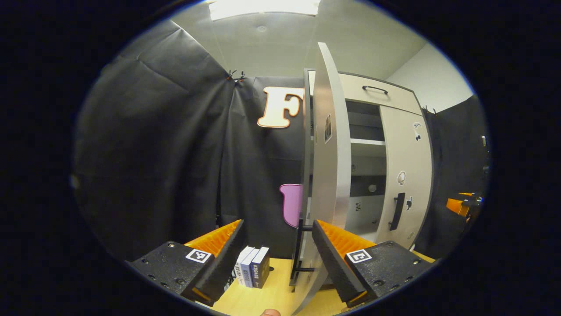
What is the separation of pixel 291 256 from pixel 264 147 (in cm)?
74.0

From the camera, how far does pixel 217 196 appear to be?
24.62 inches

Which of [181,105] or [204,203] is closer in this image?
[181,105]

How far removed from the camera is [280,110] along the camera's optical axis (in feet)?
2.304

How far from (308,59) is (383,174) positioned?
1726 mm

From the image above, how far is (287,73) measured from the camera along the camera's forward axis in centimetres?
141.1

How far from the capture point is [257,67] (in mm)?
1462

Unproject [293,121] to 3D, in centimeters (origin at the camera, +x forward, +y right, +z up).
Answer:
(68.9, 7.0, 22.7)

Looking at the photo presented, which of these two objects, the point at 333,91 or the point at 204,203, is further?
the point at 204,203

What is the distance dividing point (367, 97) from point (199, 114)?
63.2cm

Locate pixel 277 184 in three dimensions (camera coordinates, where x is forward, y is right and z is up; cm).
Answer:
(68.4, -1.2, -13.8)

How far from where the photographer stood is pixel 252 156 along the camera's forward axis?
70.1 cm

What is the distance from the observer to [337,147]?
13.3 centimetres

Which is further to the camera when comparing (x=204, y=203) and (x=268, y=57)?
(x=268, y=57)

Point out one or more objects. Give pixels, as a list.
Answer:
- wooden table [271,294]

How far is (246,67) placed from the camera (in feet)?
4.871

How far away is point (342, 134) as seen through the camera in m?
0.132

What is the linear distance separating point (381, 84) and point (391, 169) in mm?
372
